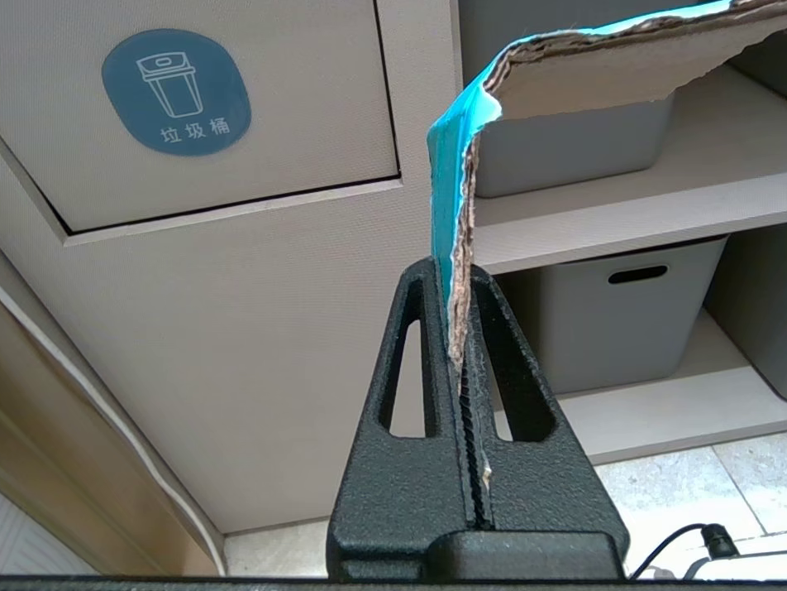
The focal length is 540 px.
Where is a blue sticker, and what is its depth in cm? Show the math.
Position in the image: (175, 88)
Endpoints: (121, 119), (235, 65)
Size in pixels = sqrt((235 - 121)**2 + (119 - 65)**2) = 126 px
Real size ~ 9.6 cm
Distance from the camera = focal length * real size / size in pixels = 540 * 9.6 / 126 = 41.1 cm
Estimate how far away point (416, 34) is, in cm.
37.9
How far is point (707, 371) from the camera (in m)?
0.859
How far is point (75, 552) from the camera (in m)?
0.596
